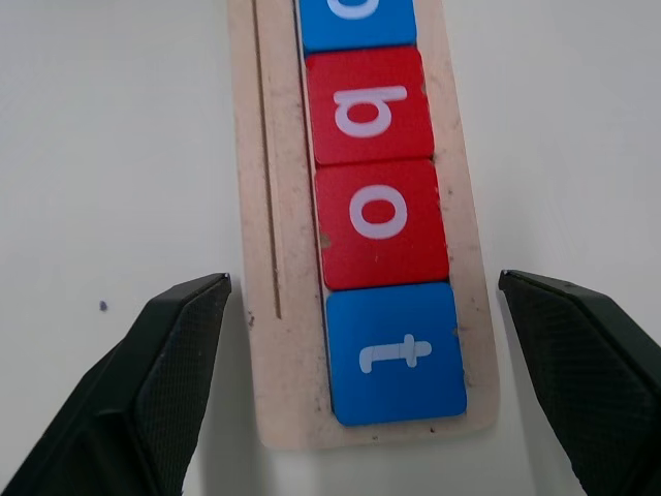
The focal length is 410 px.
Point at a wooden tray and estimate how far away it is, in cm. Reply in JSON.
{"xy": [283, 288], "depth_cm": 9.8}
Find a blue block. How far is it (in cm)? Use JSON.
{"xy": [377, 386], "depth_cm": 9.4}
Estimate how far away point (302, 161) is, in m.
0.10
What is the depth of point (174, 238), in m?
0.11
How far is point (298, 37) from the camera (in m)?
0.11
